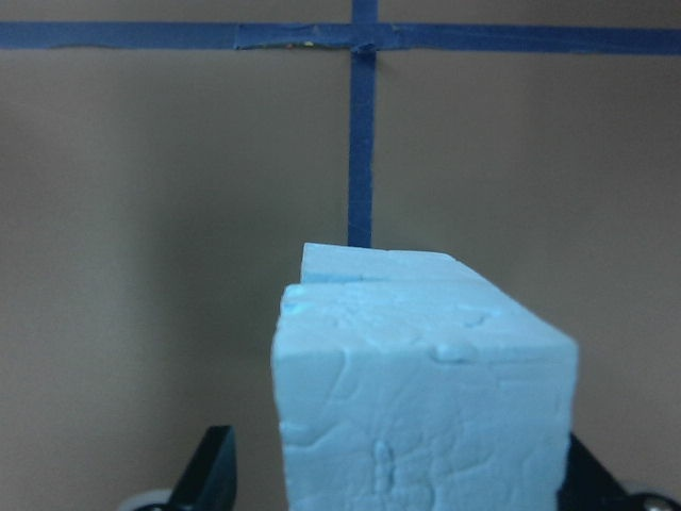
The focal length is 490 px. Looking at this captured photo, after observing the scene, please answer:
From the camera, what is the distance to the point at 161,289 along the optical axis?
0.212 metres

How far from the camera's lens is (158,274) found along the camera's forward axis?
211mm

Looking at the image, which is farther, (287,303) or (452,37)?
(452,37)

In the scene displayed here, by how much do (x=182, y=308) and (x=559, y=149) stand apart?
173 mm

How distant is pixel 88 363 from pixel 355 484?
16.1cm

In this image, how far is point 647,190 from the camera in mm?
209

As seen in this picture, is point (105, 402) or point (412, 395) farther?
point (105, 402)

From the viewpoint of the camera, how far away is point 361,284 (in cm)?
14.7

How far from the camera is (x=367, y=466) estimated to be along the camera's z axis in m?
0.105

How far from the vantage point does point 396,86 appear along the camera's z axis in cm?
19.9

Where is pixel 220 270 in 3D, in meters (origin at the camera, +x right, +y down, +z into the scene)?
(-0.052, 0.006, 0.211)

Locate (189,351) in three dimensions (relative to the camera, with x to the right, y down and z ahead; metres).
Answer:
(-0.068, 0.042, 0.218)

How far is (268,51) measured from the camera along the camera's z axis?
195 mm

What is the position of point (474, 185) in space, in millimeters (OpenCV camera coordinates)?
(55, -30, 207)

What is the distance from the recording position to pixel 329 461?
104 millimetres

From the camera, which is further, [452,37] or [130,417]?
[130,417]

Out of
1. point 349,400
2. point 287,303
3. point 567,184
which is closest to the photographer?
point 349,400

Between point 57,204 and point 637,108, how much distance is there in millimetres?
243

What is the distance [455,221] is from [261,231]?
83mm

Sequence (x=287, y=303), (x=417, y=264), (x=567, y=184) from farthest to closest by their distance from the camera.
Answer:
(x=567, y=184), (x=417, y=264), (x=287, y=303)

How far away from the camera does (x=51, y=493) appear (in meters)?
0.229

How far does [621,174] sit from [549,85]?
49 mm

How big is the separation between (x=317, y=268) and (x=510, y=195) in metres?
0.095
